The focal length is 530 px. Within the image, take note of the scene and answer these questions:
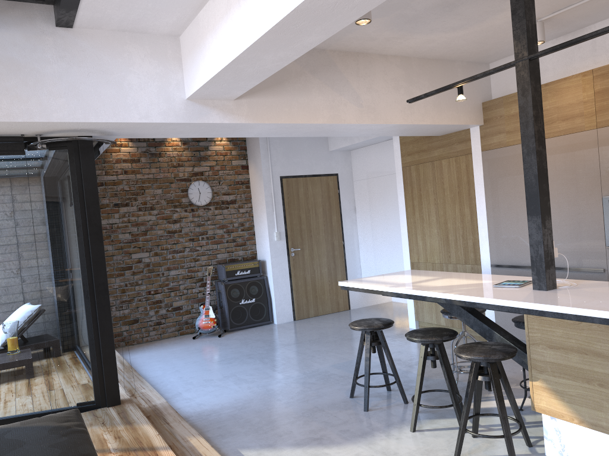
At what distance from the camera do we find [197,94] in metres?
3.68

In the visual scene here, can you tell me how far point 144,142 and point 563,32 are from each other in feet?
16.9

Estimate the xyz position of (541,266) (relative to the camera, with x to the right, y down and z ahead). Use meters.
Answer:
(1.45, 0.19, 3.24)

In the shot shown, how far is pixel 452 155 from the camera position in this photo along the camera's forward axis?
18.6 feet

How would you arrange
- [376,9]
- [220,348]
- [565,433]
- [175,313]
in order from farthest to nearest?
1. [175,313]
2. [220,348]
3. [376,9]
4. [565,433]

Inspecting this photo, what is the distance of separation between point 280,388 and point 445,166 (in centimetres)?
296

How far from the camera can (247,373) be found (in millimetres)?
5263

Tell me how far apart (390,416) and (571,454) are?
1.26 m

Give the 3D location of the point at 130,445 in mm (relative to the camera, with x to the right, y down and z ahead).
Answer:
(-1067, 1283, 3234)

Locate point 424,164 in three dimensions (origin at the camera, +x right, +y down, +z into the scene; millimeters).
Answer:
(1383, -821, 6056)

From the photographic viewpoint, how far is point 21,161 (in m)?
3.87

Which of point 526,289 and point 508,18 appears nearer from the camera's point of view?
point 526,289

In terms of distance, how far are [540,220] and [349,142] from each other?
4615 millimetres

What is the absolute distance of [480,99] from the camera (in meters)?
5.25

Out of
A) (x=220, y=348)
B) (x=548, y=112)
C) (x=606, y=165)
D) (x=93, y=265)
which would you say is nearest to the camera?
(x=93, y=265)

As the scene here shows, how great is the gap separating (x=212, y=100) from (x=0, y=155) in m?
1.50

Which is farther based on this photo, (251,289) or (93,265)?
(251,289)

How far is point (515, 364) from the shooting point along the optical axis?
4.75m

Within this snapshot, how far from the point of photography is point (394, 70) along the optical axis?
4.73m

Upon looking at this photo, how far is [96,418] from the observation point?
12.3ft

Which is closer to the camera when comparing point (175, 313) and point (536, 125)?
point (536, 125)

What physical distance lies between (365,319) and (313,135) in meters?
1.80

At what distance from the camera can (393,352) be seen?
5525 millimetres
